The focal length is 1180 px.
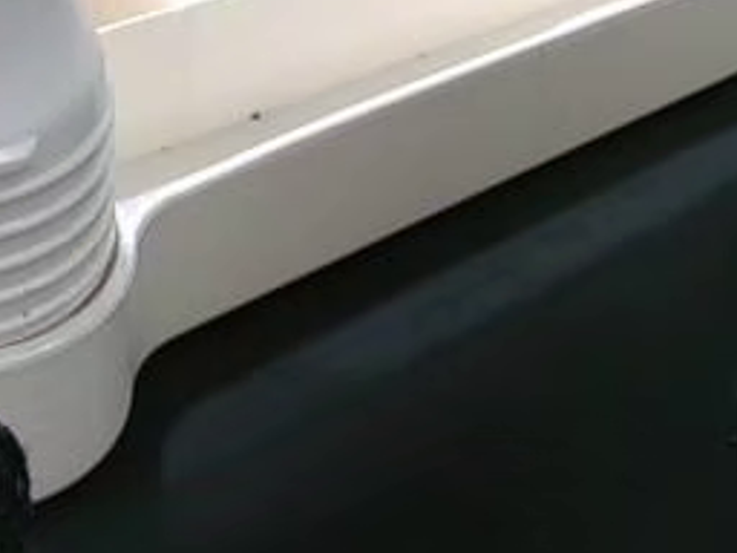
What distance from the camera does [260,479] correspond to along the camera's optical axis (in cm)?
20.4

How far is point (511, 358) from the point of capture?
23.2 centimetres

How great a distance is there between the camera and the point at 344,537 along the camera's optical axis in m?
0.211

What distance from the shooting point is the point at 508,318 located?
23.6 centimetres

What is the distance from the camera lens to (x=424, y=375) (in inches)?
8.81

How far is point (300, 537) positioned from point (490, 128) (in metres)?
0.093

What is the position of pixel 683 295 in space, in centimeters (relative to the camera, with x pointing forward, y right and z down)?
(25.8, 6.9, 0.5)

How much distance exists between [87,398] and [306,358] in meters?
0.054

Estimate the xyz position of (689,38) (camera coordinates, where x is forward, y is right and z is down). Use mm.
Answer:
(277, 74, -55)

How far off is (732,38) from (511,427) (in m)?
0.122

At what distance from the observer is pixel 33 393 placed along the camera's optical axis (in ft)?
0.544

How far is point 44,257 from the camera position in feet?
0.516

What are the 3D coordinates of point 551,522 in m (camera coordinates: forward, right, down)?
(0.247, 0.039, 0.052)

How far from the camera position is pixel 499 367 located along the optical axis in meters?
0.231

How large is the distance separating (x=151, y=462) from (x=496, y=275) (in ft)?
0.276

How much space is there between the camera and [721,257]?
0.265m

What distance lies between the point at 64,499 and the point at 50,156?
0.216ft
